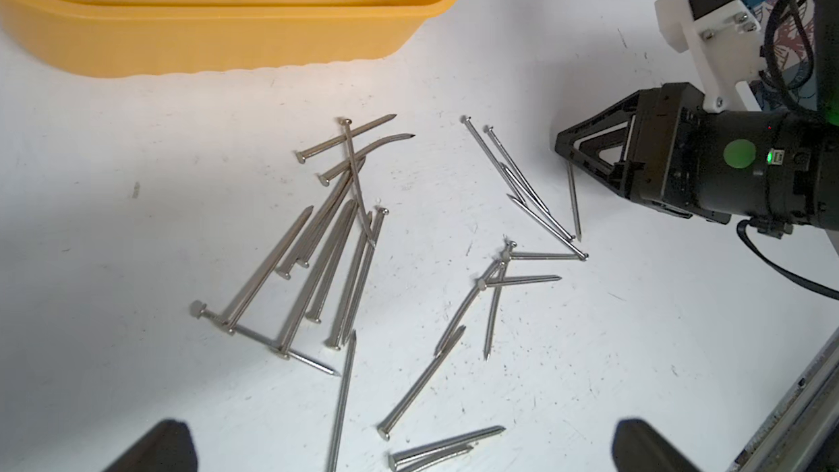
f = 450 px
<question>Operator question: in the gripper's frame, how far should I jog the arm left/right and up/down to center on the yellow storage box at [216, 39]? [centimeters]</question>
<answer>left 8.8 cm; up 4.8 cm</answer>
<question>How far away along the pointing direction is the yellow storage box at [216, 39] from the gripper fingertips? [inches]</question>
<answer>6.0 in</answer>
